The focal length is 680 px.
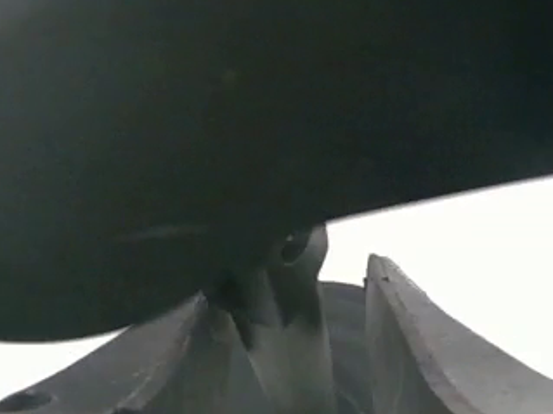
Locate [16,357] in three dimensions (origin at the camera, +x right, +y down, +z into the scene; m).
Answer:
(-0.097, 0.056, 0.258)

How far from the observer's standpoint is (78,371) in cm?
8.8

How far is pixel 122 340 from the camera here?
0.099 meters

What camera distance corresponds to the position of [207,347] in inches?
4.27

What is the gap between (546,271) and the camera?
0.803 ft

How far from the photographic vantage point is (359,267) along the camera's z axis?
10.09 inches

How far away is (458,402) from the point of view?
2.82 inches

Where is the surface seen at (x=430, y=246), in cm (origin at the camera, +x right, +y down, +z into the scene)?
(5.9, 1.5, 25.7)

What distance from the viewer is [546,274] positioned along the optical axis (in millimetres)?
244

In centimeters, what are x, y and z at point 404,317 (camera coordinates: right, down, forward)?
(2.0, 1.7, 10.5)

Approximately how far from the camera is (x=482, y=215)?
0.856 ft

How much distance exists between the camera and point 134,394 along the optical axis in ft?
0.256
